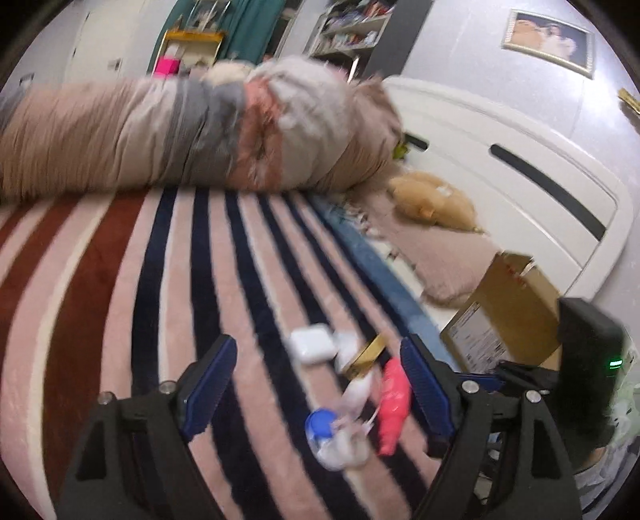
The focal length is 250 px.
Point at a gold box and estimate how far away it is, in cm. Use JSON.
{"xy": [366, 354], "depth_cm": 25.7}
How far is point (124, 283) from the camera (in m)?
0.232
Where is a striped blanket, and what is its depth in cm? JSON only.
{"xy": [119, 280], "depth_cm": 23.1}
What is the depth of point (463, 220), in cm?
56.7
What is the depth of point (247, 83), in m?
0.437
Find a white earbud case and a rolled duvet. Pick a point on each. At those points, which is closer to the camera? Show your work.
White earbud case: pixel (313, 343), depth ≈ 25.9 cm
Rolled duvet: pixel (180, 132), depth ≈ 34.8 cm
Comparison: 25.9 < 34.8
Closer: white earbud case
